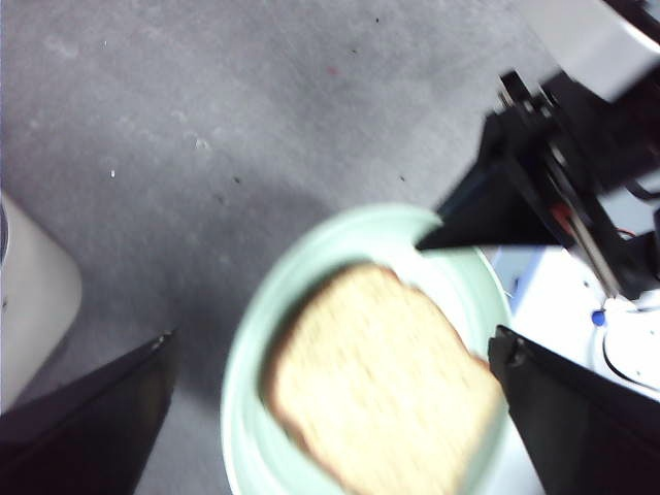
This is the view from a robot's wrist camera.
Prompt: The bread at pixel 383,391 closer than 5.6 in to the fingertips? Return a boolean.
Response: True

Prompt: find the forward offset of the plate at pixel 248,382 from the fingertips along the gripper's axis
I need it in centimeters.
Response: 6.2 cm.

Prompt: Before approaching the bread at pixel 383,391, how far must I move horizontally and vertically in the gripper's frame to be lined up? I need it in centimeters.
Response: Right: 2.2 cm, down: 7.0 cm.

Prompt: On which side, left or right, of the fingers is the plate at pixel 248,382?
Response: Left.

